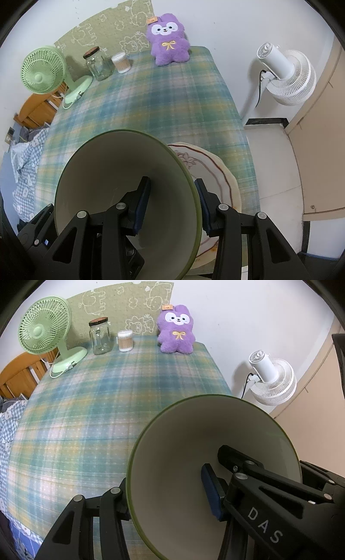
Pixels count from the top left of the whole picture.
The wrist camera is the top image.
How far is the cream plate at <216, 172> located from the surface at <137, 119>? 21.8 centimeters
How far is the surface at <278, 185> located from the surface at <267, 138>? 41.1 centimeters
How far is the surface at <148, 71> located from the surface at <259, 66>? 57.1 centimeters
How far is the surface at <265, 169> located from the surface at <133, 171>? 107.0 centimeters
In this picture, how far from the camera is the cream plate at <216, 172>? 17.4 centimeters
